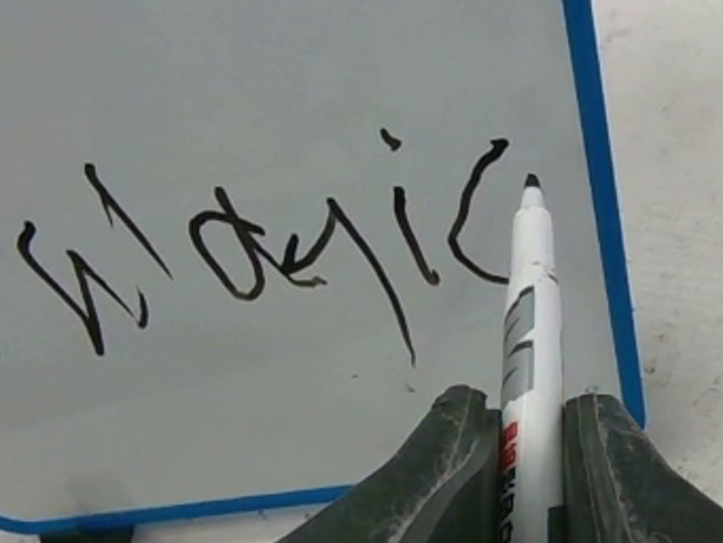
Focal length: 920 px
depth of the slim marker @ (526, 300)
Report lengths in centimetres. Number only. 15.7
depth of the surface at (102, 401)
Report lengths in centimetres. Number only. 27.3
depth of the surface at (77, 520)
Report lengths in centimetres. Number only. 30.8
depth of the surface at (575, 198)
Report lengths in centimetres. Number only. 21.1
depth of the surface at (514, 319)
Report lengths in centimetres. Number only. 15.5
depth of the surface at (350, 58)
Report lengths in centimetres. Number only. 19.9
